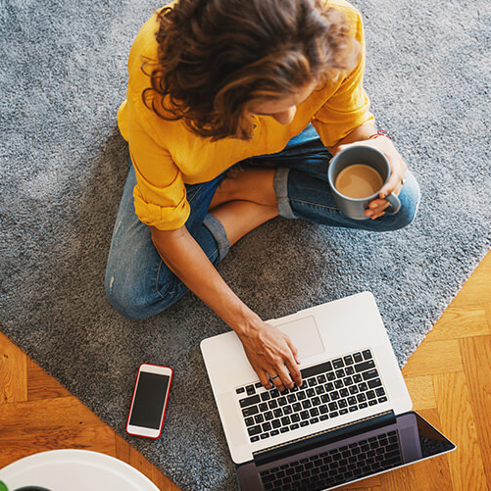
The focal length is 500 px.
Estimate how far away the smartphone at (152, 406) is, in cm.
114.8
